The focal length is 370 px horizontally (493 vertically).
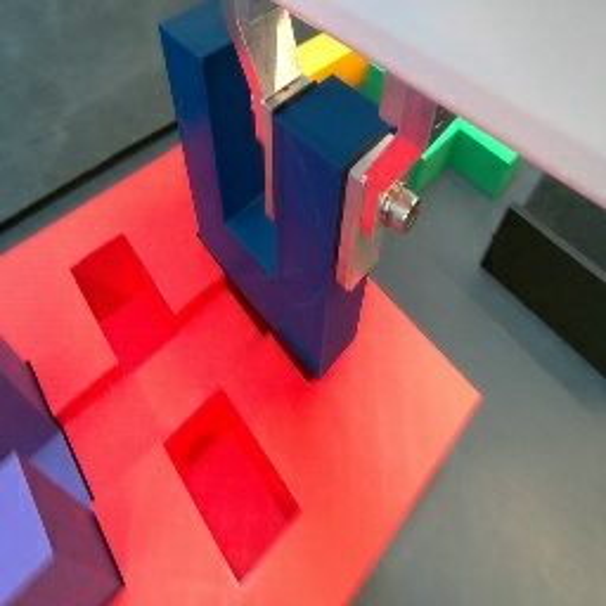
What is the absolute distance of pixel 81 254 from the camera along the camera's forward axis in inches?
8.71

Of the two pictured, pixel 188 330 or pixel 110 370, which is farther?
pixel 188 330

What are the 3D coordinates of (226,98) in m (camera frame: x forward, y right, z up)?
(0.162, -0.031, 0.068)

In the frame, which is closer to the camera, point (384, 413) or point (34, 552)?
point (34, 552)

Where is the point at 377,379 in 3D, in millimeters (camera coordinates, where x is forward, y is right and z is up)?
(192, 42, -29)

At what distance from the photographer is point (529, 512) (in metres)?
0.216

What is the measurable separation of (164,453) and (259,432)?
0.145ft

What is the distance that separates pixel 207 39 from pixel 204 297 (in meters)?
0.104

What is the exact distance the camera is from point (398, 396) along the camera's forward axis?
0.188 m

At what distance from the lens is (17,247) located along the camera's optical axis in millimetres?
220

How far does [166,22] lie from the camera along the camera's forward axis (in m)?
0.159

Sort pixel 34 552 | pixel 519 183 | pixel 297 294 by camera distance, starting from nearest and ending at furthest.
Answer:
pixel 34 552 < pixel 297 294 < pixel 519 183

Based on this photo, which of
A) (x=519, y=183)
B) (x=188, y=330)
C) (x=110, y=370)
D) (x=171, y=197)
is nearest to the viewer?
(x=110, y=370)

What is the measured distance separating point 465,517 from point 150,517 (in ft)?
0.565

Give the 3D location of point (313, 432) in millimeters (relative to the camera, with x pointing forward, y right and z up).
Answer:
(179, 9, -46)

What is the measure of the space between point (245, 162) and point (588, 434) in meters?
0.252

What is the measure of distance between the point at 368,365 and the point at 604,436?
173 mm

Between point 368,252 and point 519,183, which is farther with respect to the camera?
point 519,183

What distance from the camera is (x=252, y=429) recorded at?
17.9 cm

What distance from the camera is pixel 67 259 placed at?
219 millimetres

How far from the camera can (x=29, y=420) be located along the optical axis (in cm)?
16.7

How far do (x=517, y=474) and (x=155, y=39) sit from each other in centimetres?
39.6

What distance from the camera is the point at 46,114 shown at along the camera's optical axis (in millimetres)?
304
